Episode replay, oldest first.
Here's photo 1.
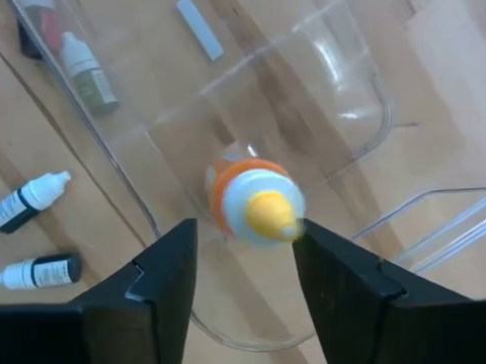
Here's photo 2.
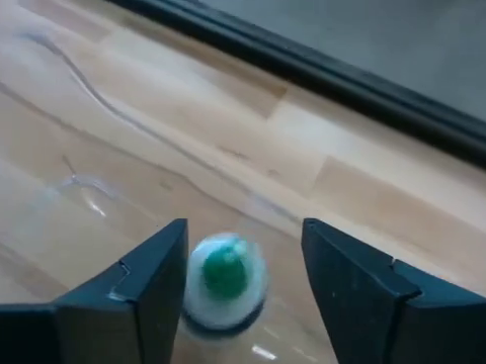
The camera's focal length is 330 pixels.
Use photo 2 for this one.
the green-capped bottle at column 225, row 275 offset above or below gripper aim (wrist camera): 0.9 cm down.
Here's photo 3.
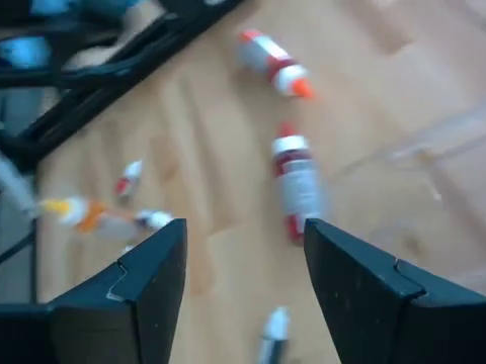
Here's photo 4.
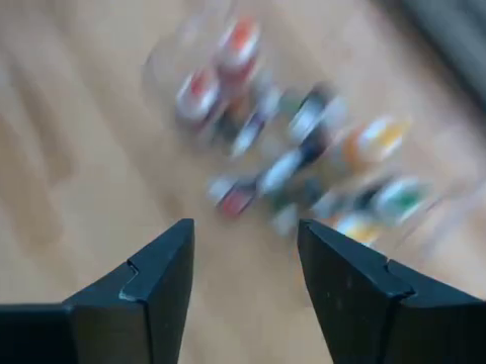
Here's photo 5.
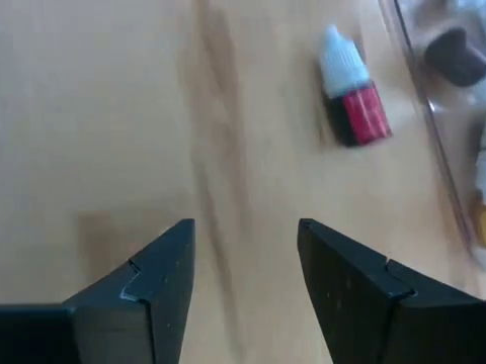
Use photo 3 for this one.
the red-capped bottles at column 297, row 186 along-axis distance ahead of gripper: 16.0 cm.
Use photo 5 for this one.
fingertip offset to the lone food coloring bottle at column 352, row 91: 4.1 cm right, 4.3 cm up, 3.8 cm forward.
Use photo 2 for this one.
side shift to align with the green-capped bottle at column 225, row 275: 0.9 cm left.
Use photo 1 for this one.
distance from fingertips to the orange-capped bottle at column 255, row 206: 1.3 cm.
